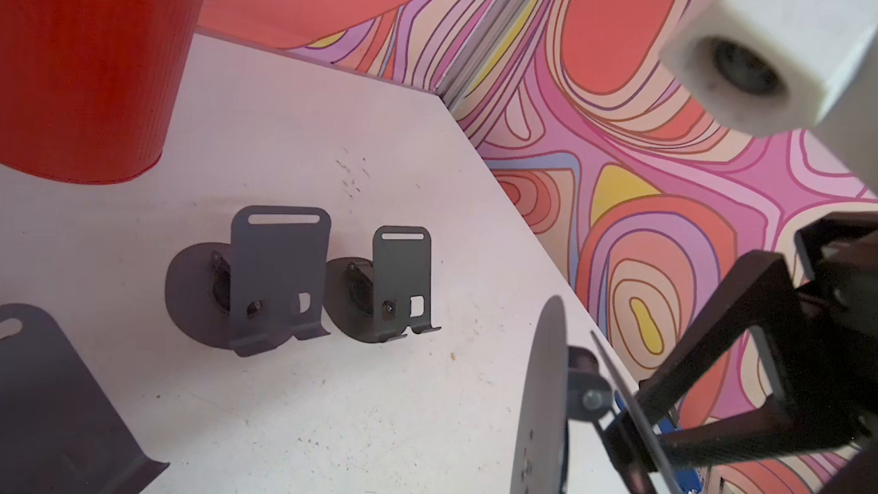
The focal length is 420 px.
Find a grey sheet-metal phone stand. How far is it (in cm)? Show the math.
Position in the image: (244, 312)
Edges: (166, 279), (324, 282)
Size in pixels = sqrt((324 - 166)**2 + (282 - 279)**2) = 158 px
Real size ~ 10.0 cm
Distance from the camera = focal length * real size / size in pixels = 420 * 10.0 / 158 = 26.6 cm
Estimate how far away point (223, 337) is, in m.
0.276
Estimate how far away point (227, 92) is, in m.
0.396
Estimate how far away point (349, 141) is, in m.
0.481
